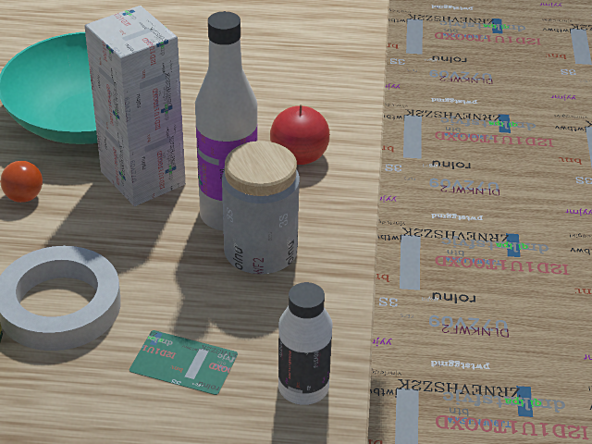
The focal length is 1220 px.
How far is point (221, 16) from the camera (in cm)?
111.5
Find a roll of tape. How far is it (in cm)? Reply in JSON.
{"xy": [63, 326], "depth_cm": 110.6}
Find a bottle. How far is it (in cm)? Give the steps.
Location: (222, 113)
Opposite edges: (196, 122), (256, 119)
Size in pixels = √((256 - 196)² + (122 - 119)²) = 60 px
Physical size ≈ 5.7 cm
Distance from the camera = focal length × physical size / size in pixels = 1220 × 5.7 / 60 = 115.9 cm
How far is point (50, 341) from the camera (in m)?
1.107
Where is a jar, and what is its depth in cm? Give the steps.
Location: (260, 207)
Opposite edges: (260, 141), (260, 273)
Size in pixels = 273 - 141 = 132 px
Physical size ≈ 12.8 cm
Distance from the camera = focal length × physical size / size in pixels = 1220 × 12.8 / 132 = 118.3 cm
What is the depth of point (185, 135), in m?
1.359
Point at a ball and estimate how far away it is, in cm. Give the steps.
Location: (21, 181)
Opposite edges: (6, 166), (35, 195)
Size in pixels = √((35 - 6)² + (195 - 166)²) = 41 px
Physical size ≈ 4.1 cm
Distance from the camera = focal length × physical size / size in pixels = 1220 × 4.1 / 41 = 122.0 cm
